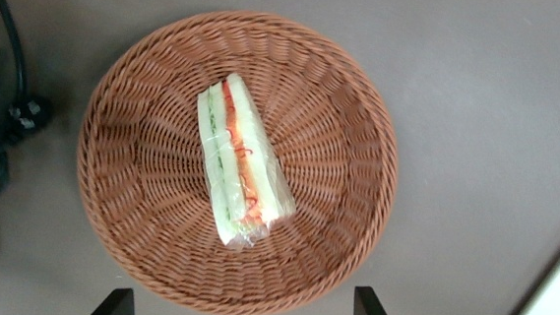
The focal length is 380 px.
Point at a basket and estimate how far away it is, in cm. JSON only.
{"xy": [139, 225], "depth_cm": 38.1}
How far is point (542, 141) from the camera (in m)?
0.421
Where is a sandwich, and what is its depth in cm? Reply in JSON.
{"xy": [241, 162], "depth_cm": 30.8}
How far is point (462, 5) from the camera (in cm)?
38.6
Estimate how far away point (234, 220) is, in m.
0.284
